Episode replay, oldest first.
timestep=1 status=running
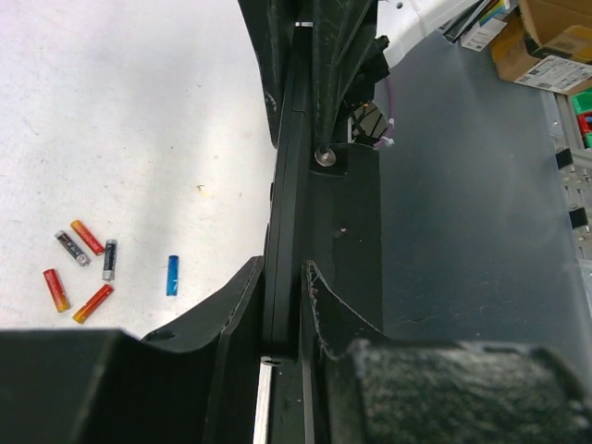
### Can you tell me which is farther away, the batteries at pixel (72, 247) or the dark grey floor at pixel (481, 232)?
dark grey floor

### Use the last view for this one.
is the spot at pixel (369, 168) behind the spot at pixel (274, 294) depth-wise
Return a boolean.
True

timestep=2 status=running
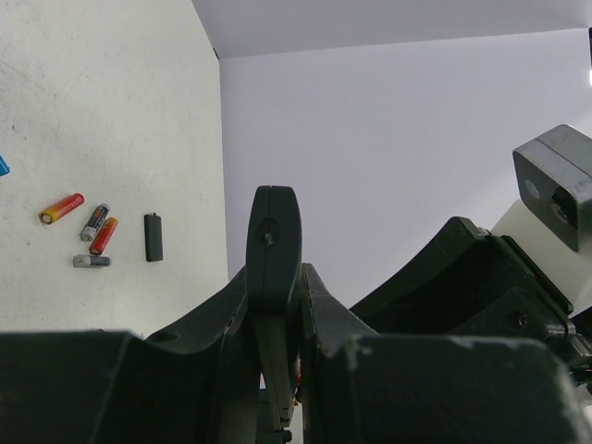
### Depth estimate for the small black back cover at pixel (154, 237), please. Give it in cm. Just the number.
44.6

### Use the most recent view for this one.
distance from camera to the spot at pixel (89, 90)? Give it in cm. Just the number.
33.6

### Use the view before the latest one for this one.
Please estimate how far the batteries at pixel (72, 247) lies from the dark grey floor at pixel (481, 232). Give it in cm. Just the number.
54.6

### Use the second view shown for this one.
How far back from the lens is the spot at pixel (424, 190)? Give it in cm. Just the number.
85.4

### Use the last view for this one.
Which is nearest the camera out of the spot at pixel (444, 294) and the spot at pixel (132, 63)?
spot at pixel (444, 294)

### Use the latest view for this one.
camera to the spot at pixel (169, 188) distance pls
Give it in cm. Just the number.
52.0

